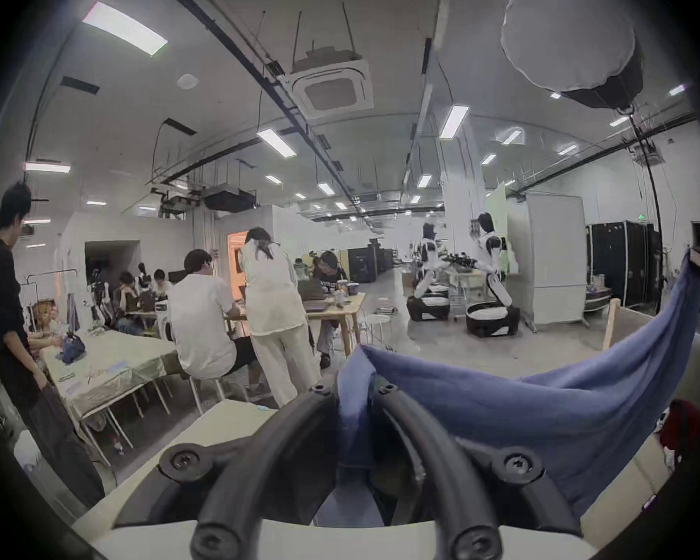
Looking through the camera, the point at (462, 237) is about 16.3 feet away.
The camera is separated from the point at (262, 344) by 3.9 feet.
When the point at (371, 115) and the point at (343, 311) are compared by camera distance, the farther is the point at (371, 115).
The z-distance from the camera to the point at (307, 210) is 24.8 feet.
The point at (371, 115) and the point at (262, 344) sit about 19.2 feet from each other.
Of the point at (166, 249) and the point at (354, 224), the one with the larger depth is the point at (354, 224).
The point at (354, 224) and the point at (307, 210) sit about 5.7 feet from each other.
